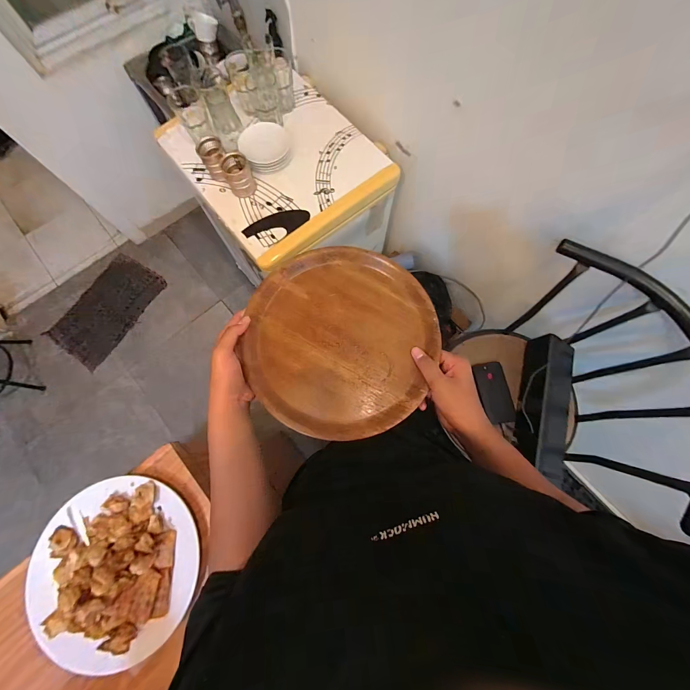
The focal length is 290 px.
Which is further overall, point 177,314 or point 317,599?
point 177,314

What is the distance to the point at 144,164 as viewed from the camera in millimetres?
1397

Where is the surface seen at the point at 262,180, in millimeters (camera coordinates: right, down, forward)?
(-245, -486, 866)

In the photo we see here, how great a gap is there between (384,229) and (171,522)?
106.9 centimetres

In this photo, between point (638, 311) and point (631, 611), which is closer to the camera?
point (631, 611)

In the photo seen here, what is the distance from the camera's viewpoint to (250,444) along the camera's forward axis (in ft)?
1.371

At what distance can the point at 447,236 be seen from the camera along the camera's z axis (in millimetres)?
1014

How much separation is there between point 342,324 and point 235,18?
4.275ft

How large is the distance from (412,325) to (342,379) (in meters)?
0.138

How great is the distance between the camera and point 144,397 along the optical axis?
1537 mm

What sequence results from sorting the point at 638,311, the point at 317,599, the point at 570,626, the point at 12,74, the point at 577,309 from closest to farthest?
the point at 570,626, the point at 317,599, the point at 638,311, the point at 577,309, the point at 12,74

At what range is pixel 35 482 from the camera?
1.427 metres

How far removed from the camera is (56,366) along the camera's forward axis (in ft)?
4.956

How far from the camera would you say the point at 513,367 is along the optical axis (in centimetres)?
80.3

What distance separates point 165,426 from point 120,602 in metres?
1.228

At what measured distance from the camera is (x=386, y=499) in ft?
1.445

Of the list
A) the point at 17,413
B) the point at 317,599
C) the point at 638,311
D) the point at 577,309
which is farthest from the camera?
the point at 17,413

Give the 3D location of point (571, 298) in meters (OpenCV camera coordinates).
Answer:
(0.561, -0.115, 0.725)

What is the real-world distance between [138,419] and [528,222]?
1865 millimetres

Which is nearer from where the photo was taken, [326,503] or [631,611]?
[631,611]

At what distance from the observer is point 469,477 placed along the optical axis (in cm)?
39.6

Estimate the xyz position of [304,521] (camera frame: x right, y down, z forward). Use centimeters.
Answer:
(-5.9, 26.0, 43.2)

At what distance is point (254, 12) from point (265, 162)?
580 millimetres
